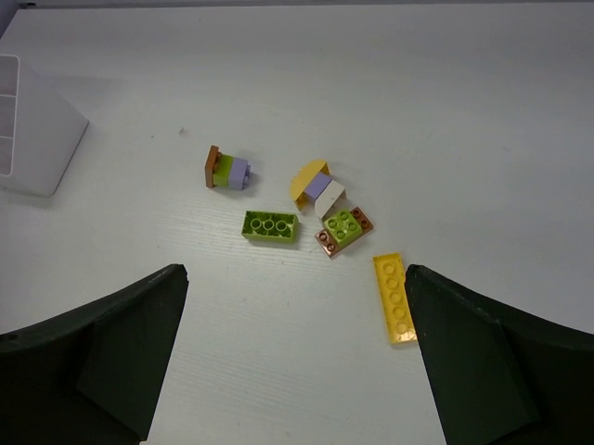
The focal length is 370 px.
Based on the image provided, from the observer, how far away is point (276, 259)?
17.40 inches

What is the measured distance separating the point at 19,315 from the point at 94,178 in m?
0.211

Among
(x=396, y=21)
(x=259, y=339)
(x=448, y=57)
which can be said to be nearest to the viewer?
(x=259, y=339)

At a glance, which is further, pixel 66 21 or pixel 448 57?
pixel 66 21

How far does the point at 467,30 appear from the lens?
513mm

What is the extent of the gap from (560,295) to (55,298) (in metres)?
0.603

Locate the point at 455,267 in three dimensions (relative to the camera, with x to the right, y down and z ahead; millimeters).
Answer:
(176, 51, 398)

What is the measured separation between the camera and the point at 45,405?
6.9 cm

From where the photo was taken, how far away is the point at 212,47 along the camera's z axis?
0.597m

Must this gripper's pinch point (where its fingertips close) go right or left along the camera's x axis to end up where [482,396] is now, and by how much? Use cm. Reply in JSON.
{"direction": "right", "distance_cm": 4.5}

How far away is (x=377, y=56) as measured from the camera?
52.5 cm

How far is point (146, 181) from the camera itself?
0.523 meters

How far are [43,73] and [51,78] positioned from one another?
2.6cm

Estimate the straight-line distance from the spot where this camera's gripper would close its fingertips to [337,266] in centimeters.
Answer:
28.2

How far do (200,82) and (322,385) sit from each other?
46.9 centimetres

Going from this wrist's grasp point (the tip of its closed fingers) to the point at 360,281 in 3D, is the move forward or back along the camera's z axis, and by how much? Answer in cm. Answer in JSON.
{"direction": "forward", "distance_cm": 26.4}

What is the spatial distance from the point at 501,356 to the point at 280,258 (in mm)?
368

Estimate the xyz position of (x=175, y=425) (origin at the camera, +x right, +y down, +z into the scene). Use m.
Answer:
(-0.129, 0.224, 0.396)

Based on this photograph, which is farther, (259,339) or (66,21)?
(66,21)

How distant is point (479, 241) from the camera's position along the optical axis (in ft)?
1.321

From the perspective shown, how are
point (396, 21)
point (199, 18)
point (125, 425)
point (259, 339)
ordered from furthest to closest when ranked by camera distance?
point (199, 18) → point (396, 21) → point (259, 339) → point (125, 425)

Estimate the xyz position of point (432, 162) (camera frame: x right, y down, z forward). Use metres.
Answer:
(0.170, -0.072, 0.448)

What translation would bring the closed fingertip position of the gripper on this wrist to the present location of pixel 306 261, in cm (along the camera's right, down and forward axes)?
(1.5, 2.8, 28.5)

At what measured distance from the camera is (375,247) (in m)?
0.423

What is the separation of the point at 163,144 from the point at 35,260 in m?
0.244

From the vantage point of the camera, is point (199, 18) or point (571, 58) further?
point (199, 18)

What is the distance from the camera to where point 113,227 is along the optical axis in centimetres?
50.5
